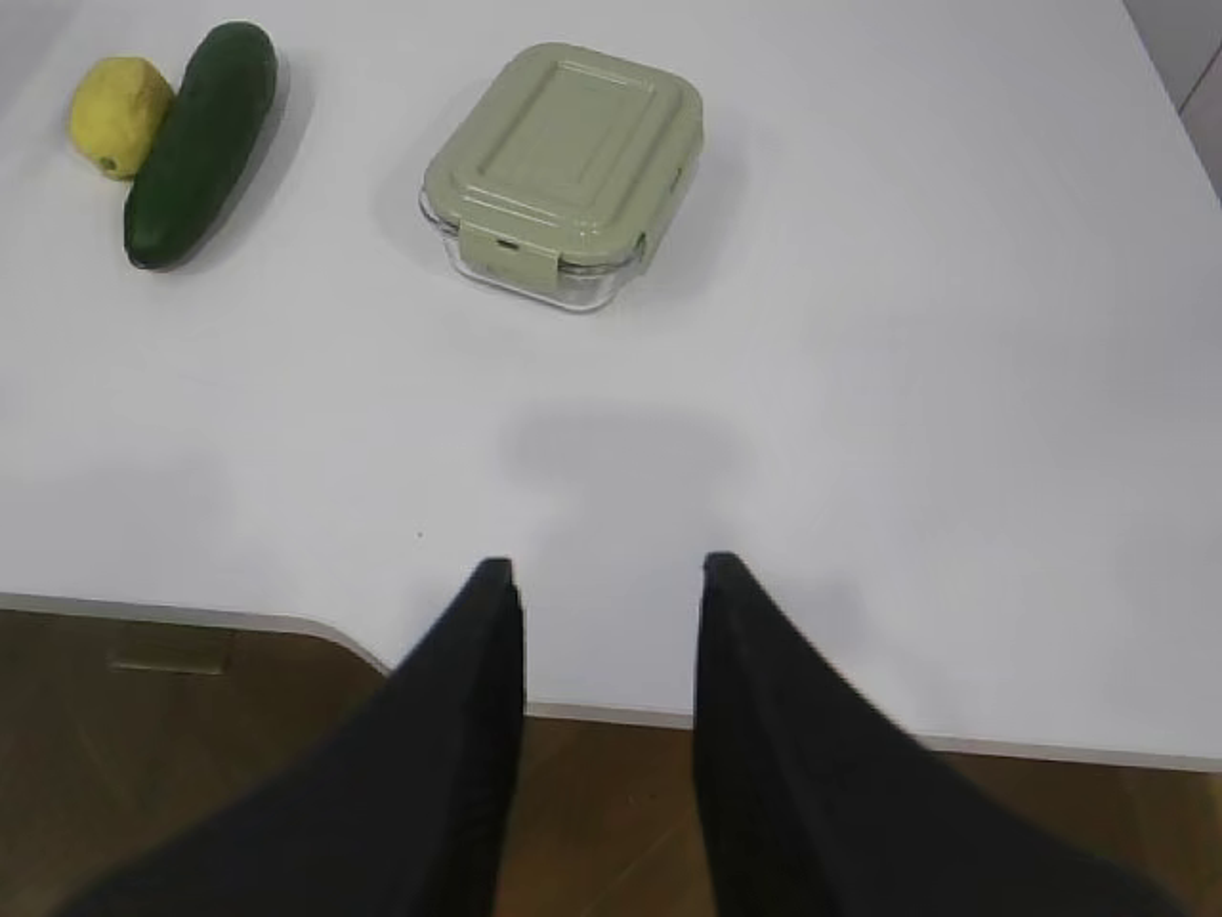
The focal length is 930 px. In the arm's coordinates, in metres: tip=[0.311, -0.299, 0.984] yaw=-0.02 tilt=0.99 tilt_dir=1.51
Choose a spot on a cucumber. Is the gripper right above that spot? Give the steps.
Cucumber: at (184, 182)
Going straight down, the gripper lands at: (551, 867)
Offset right in the image ≈ -0.175 m
Offset up in the image ≈ 0.285 m
Image right, in the arm's axes = (cos(yaw), sin(yaw)) = (cos(-0.02), sin(-0.02)) = (1.000, -0.020)
Image up, in the arm's axes = (-sin(yaw), cos(yaw)) = (0.020, 1.000)
Move = offset right * image right + offset up * image up = -0.175 * (1.000, -0.020) + 0.285 * (0.020, 1.000) = (-0.169, 0.288) m
Goal = tip + move = (0.311, -0.299) + (-0.169, 0.288) = (0.142, -0.011) m
Length of the move = sqrt((-0.169)^2 + 0.288^2) = 0.334 m
Lined up (within 0.02 m)? 0.334 >= 0.02, so no
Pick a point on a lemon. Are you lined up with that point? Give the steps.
Lemon: at (121, 104)
Going straight down, the gripper lands at: (551, 867)
Offset right in the image ≈ -0.211 m
Offset up in the image ≈ 0.326 m
Image right, in the arm's axes = (cos(yaw), sin(yaw)) = (cos(-0.02), sin(-0.02)) = (1.000, -0.020)
Image up, in the arm's axes = (-sin(yaw), cos(yaw)) = (0.020, 1.000)
Move = offset right * image right + offset up * image up = -0.211 * (1.000, -0.020) + 0.326 * (0.020, 1.000) = (-0.204, 0.330) m
Goal = tip + move = (0.311, -0.299) + (-0.204, 0.330) = (0.107, 0.031) m
Length of the move = sqrt((-0.204)^2 + 0.330^2) = 0.388 m
Lined up (within 0.02 m)? 0.388 >= 0.02, so no
